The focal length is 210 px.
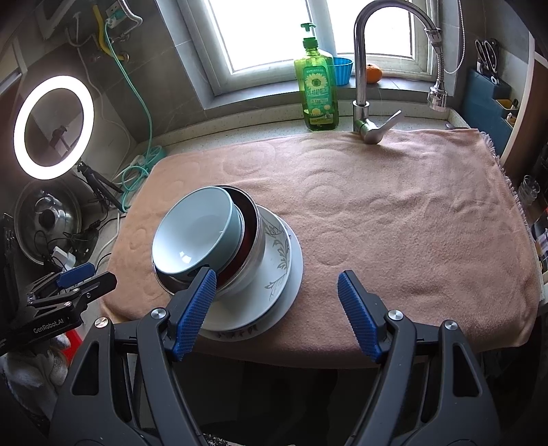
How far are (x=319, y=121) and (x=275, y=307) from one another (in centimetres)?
44.2

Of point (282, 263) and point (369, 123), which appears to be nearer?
point (282, 263)

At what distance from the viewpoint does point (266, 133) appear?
0.557m

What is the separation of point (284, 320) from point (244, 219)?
0.142 m

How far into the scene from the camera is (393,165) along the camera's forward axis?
349 mm

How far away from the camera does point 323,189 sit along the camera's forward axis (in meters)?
0.350

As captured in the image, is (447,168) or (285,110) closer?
(447,168)

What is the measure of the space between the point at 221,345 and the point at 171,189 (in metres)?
0.362

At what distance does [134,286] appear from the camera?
0.328 metres

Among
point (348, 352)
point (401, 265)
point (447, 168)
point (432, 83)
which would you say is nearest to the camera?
point (348, 352)

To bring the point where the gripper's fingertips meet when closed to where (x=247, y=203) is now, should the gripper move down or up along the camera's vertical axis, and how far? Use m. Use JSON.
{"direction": "up", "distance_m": 0.051}

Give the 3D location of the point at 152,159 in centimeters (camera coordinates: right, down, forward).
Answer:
(-40.2, -19.1, 59.7)

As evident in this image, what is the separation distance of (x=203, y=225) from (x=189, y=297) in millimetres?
151

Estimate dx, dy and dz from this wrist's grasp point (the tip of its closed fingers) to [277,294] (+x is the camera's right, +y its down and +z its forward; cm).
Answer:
(0.3, 4.5, 8.9)

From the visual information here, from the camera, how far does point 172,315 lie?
7.5 cm

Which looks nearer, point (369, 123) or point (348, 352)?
point (348, 352)

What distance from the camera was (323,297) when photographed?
0.255 meters

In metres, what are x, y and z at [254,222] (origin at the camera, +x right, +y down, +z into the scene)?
(-0.020, 0.005, 0.210)

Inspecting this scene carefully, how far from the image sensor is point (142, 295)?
0.314 meters

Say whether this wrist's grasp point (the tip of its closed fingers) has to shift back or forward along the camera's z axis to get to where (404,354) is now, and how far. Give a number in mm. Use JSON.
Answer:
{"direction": "back", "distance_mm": 78}

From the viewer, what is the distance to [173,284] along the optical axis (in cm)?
19.3

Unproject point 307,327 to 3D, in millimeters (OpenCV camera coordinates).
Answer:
(41, 137, 238)

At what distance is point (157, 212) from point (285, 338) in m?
0.371

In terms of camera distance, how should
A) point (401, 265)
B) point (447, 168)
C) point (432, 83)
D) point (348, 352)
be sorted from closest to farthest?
point (348, 352) → point (401, 265) → point (447, 168) → point (432, 83)

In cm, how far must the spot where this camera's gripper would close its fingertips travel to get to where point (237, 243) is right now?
7.2

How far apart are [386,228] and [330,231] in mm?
88

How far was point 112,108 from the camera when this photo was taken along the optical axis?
0.539 m
